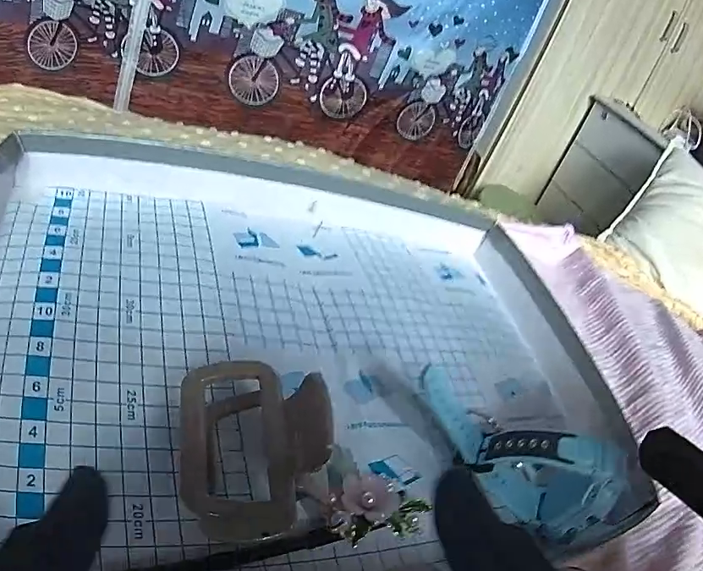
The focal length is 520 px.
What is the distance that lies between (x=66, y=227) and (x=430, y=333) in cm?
21.0

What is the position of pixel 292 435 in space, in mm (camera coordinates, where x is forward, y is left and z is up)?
(167, 19, -50)

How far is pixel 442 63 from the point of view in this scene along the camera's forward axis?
0.962 m

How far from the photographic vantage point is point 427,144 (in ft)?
3.641

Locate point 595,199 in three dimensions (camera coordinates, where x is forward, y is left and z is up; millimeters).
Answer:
(1167, -602, 219)

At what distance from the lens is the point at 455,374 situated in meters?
0.287

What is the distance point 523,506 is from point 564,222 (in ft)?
3.776

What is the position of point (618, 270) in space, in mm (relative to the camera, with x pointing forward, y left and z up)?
(736, -420, 32)

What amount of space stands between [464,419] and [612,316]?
22.9 cm

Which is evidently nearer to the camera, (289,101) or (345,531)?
(345,531)

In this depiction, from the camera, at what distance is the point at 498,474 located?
23.9 cm

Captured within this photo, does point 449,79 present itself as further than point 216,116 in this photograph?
Yes

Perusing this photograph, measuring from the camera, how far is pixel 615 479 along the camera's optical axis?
20.1 cm

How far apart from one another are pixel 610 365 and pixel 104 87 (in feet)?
2.864

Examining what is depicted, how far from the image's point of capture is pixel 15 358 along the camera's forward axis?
172mm

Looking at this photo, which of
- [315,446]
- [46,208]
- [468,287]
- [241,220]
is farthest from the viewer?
[468,287]

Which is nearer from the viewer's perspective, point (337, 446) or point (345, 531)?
point (345, 531)

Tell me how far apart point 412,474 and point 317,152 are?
0.991ft

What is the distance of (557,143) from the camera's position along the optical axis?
123.8cm

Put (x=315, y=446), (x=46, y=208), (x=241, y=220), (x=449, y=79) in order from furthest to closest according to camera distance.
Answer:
(x=449, y=79) → (x=241, y=220) → (x=46, y=208) → (x=315, y=446)

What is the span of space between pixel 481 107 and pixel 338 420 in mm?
1039

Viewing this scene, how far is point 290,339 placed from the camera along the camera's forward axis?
25.0 centimetres

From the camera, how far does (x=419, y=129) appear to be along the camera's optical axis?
3.505 ft
